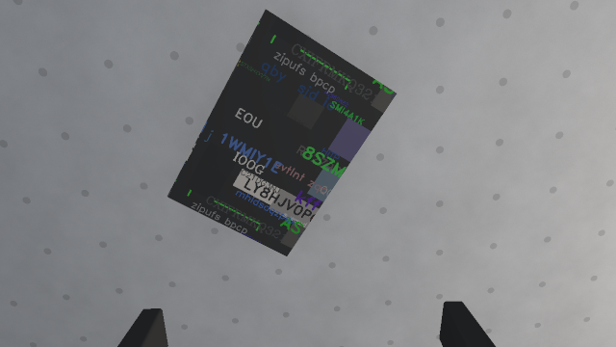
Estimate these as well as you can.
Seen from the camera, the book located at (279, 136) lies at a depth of 33.6 cm.
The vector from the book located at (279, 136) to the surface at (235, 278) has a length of 16.2 cm.
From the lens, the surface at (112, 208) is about 37.2 cm away.
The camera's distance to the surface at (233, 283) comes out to 40.7 cm.
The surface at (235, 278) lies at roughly 40.4 cm from the camera.
